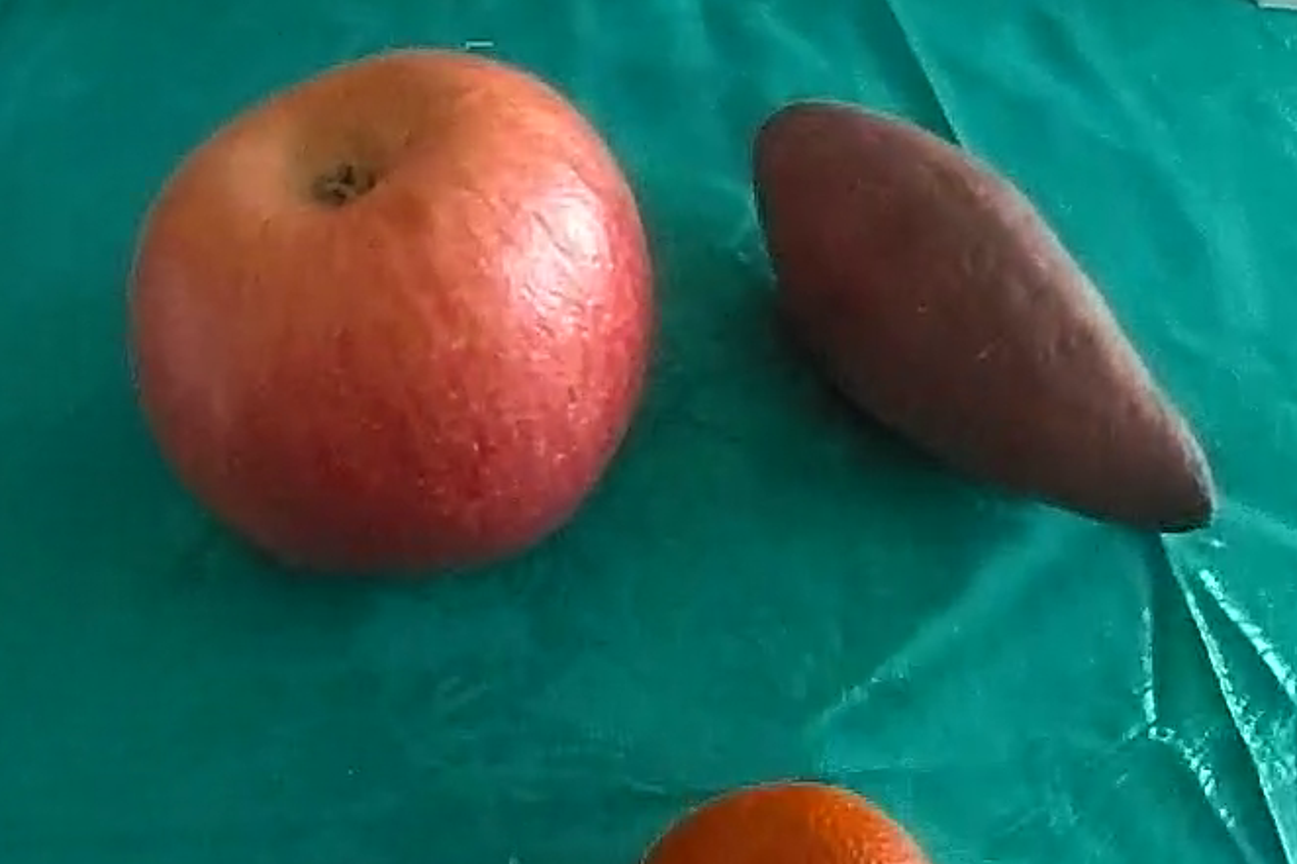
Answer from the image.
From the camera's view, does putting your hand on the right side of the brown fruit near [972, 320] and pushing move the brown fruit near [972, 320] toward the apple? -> yes
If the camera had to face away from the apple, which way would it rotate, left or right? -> right
